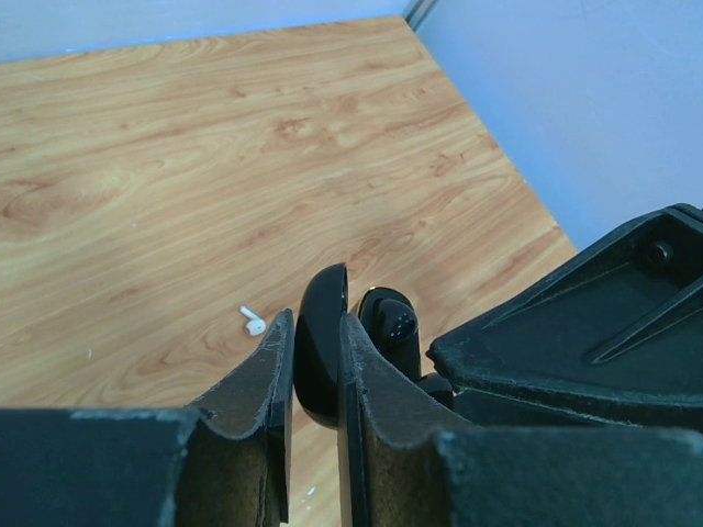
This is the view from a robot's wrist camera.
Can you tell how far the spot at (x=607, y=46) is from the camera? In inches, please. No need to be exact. Roughly 27 inches.
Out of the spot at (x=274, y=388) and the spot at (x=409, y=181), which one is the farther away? The spot at (x=409, y=181).
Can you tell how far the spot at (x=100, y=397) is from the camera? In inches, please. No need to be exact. Roughly 14 inches.
